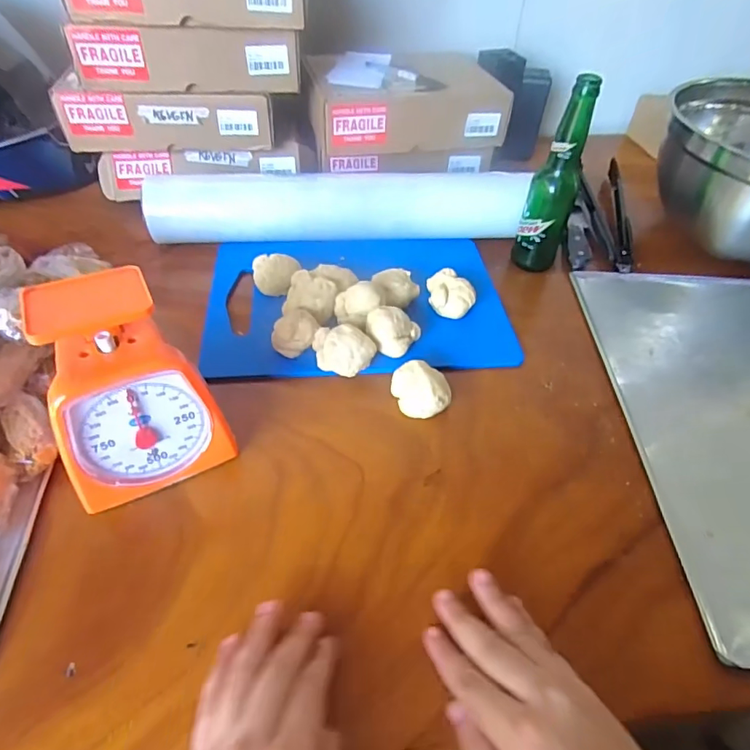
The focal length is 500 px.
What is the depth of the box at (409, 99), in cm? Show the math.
Edges: (309, 107), (513, 96)
Physical size: about 29.2 cm
Apparent size = sqrt((513 - 309)^2 + (107 - 96)^2) = 204 px
Depth = focal length * physical size / apparent size = 500 * 29.2 / 204 = 71.6 cm
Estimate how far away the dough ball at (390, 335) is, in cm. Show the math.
Edges: (370, 311), (409, 349)
Physical size: about 5.5 cm
Apparent size = sqrt((409 - 370)^2 + (349 - 311)^2) = 54 px
Depth = focal length * physical size / apparent size = 500 * 5.5 / 54 = 50.9 cm
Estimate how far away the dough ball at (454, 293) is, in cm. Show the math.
Edges: (451, 268), (451, 319)
Physical size: about 5.8 cm
Apparent size = 319 - 268 = 51 px
Depth = focal length * physical size / apparent size = 500 * 5.8 / 51 = 56.9 cm
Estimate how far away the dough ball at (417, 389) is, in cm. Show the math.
Edges: (390, 389), (451, 390)
Physical size: about 5.8 cm
Apparent size = sqrt((451 - 390)^2 + (390 - 389)^2) = 61 px
Depth = focal length * physical size / apparent size = 500 * 5.8 / 61 = 47.5 cm
